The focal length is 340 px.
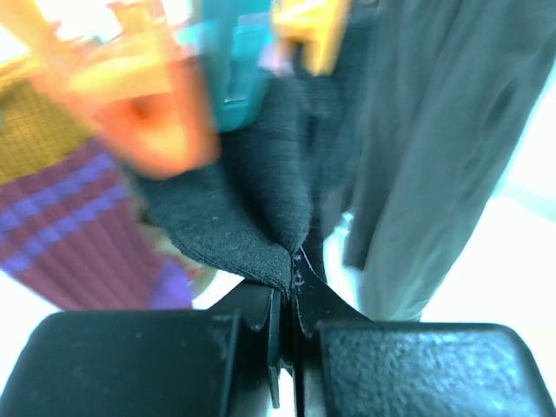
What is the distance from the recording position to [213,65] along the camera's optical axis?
0.266 feet

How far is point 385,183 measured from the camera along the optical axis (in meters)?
0.462

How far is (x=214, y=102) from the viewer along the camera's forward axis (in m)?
0.089

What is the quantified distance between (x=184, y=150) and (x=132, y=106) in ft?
0.050

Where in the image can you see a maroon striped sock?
[69, 247]

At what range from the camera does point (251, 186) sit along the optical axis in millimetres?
111

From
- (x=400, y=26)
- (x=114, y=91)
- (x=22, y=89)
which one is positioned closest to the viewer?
(x=114, y=91)

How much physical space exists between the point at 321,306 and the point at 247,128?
0.191 ft

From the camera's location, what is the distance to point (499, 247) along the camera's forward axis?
2.014 ft

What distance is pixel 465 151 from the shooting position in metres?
0.282

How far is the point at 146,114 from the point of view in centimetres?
8.0

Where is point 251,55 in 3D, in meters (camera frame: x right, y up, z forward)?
(-0.007, 0.037, 0.082)

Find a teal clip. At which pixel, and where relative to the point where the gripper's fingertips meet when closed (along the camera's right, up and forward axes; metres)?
(243, 78), offset (-0.011, 0.052, -0.063)

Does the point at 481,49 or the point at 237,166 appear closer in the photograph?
the point at 237,166

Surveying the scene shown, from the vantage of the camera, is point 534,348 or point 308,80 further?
point 534,348

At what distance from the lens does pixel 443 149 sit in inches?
11.70

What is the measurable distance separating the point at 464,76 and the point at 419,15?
0.329 feet

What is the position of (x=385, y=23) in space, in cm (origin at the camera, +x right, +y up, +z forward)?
(11.1, 20.0, 36.2)

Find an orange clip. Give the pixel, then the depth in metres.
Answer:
[166,118], 0.080 metres

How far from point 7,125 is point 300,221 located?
11.9 centimetres
